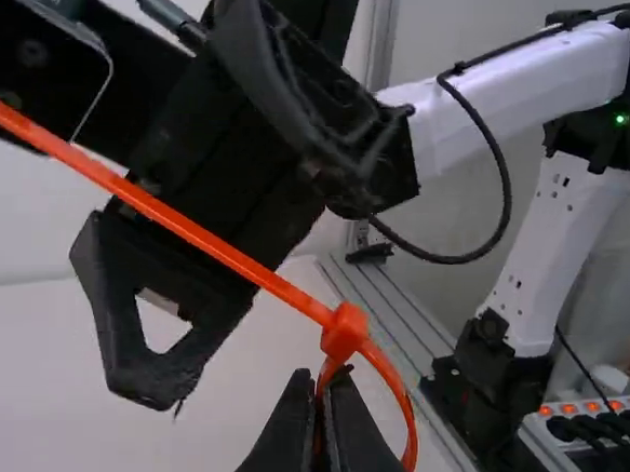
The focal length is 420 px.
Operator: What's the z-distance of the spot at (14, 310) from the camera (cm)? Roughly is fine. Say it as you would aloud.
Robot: seventy-three centimetres
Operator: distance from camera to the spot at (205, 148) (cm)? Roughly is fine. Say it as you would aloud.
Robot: fifteen centimetres
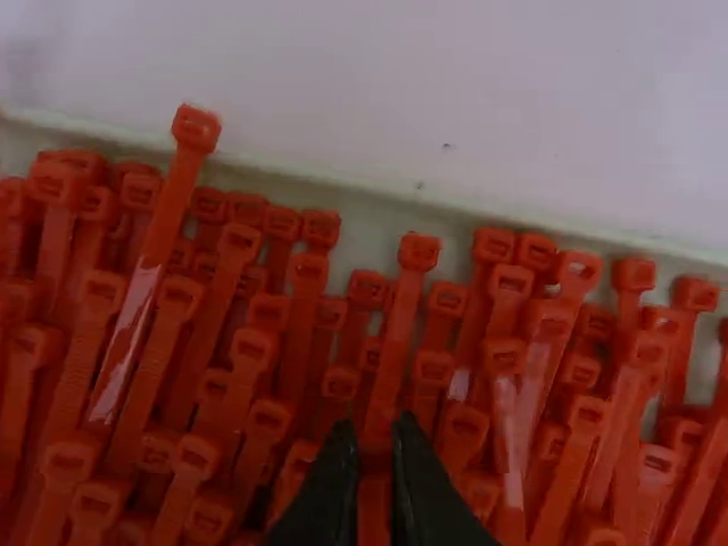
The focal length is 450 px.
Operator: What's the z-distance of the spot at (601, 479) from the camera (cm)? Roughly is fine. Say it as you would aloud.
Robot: eleven centimetres
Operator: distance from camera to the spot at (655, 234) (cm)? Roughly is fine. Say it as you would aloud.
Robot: twelve centimetres
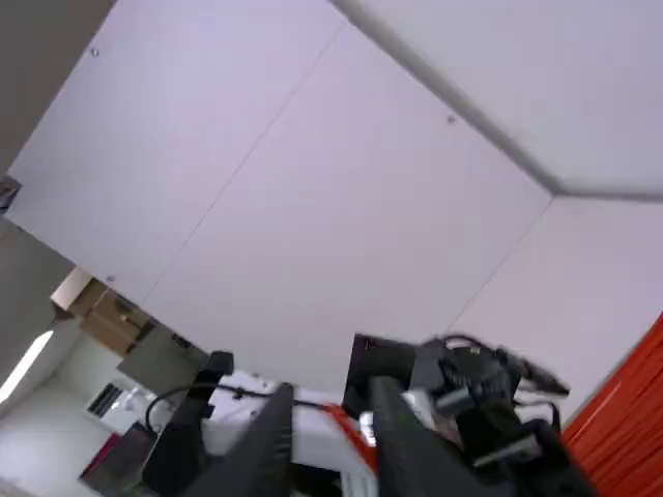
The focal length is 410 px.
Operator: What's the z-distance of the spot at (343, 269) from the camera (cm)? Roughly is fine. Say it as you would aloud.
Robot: ninety-two centimetres
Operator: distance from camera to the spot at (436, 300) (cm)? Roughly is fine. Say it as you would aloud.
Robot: ninety-four centimetres
